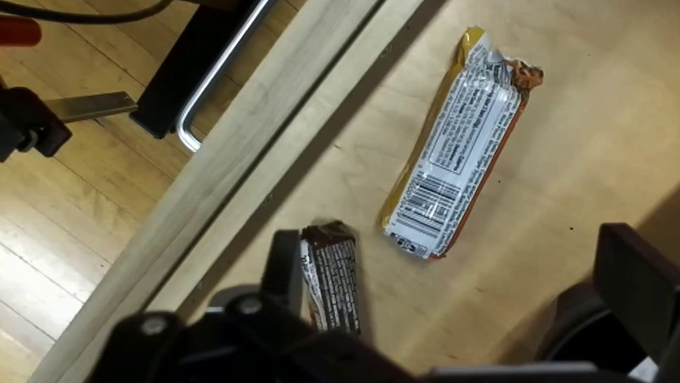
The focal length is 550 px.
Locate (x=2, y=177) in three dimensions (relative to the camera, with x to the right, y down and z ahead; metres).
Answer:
(-0.674, -0.028, 1.107)

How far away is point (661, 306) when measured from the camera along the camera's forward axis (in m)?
0.128

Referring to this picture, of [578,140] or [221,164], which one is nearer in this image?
[221,164]

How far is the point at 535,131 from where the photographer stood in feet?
1.017

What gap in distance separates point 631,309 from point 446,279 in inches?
7.77

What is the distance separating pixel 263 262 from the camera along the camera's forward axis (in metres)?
0.346

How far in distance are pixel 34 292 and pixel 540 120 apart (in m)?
1.174

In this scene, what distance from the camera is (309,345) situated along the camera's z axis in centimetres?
9.6

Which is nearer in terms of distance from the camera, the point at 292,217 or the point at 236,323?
the point at 236,323

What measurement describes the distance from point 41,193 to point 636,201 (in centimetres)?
110.5

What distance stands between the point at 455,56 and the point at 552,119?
0.065 meters

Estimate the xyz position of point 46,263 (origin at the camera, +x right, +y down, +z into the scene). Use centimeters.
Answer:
(-61.0, 14.9, 114.9)

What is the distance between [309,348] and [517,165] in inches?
9.78

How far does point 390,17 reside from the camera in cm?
21.2

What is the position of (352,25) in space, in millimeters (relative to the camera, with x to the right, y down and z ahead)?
(5, -63, 209)

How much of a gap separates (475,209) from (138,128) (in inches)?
34.49

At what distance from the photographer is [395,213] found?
0.311 meters

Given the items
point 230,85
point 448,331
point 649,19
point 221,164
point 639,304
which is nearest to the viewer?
point 639,304

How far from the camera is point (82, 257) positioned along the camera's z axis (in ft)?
3.730

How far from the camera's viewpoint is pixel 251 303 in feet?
0.381

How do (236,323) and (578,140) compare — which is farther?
(578,140)

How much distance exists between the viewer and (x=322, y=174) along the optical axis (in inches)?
12.90

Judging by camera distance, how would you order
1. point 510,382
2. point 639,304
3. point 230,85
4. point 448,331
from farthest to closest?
point 230,85 → point 448,331 → point 639,304 → point 510,382
